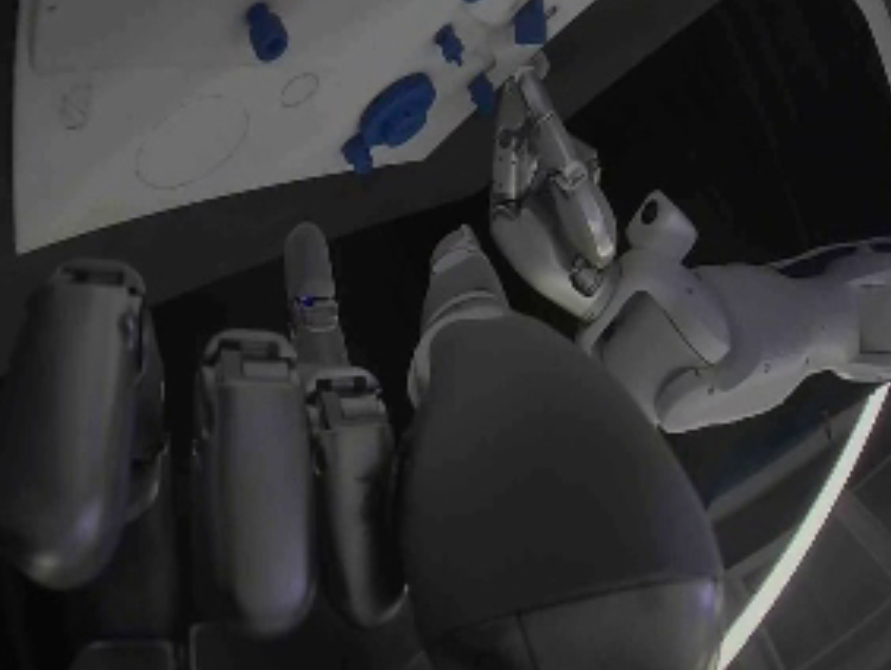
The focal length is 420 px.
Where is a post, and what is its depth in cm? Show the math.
Position in the image: (393, 115)
Edge pixels: (346, 153), (432, 89)
Size in pixels = sqrt((432 - 346)^2 + (153 - 89)^2) = 107 px
Real size: about 7.4 cm
Depth = focal length * real size / size in pixels = 420 * 7.4 / 107 = 29.0 cm
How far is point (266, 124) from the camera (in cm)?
22.4
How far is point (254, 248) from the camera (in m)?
0.390
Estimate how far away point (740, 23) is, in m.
1.008
